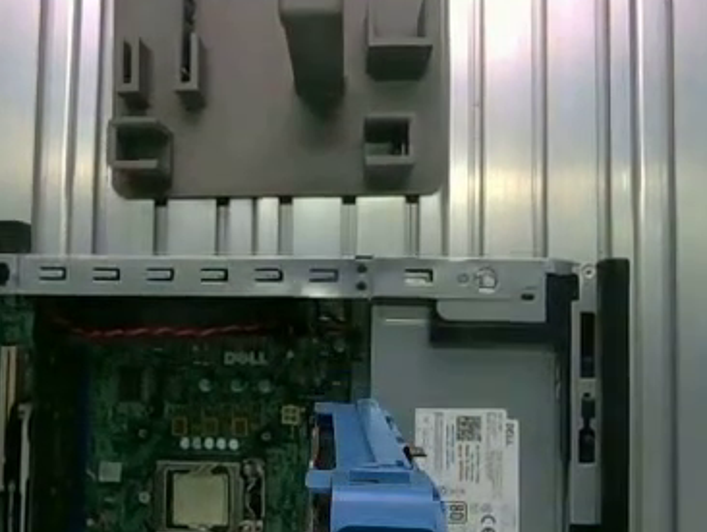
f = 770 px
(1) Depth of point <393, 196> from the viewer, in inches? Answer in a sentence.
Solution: That's 19.0 inches.
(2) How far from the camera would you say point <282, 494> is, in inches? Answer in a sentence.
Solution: It's about 17.9 inches away.
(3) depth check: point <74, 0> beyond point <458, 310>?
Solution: yes
